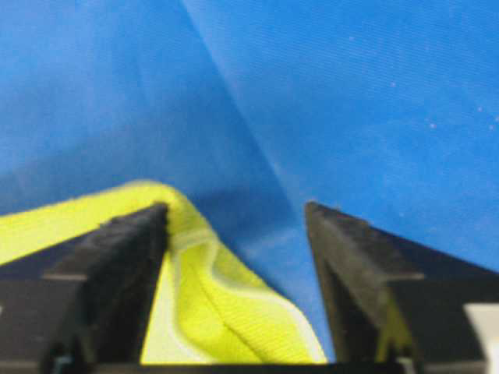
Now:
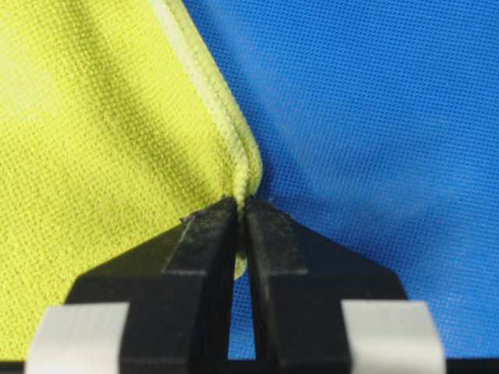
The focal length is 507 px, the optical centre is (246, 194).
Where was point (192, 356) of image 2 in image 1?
on the gripper
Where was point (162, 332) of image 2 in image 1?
on the gripper
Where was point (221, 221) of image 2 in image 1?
on the gripper
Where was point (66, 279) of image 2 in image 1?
out of view
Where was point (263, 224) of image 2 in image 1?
on the gripper
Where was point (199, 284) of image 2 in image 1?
on the gripper
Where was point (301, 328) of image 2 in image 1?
on the gripper
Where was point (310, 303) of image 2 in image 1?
on the gripper
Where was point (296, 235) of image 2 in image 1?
on the gripper
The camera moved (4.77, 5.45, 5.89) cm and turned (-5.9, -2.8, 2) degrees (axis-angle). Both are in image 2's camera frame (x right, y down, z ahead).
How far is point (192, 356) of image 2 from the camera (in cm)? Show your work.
In image 1: it moves with the camera, so can't triangulate
Depth: about 7.7 cm
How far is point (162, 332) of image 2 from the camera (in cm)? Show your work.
In image 1: it moves with the camera, so can't triangulate
Depth: about 7.6 cm
